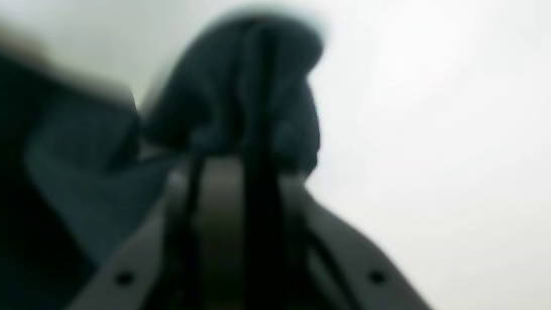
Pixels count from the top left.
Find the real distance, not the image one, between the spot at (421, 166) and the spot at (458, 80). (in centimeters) 7.8 centimeters
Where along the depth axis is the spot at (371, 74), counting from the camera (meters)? 0.477 meters
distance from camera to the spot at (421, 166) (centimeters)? 49.6 centimeters
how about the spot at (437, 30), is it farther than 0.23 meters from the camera yep
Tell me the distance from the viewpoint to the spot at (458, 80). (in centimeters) 46.8 centimeters
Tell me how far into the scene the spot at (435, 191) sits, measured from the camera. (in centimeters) 50.2 centimeters
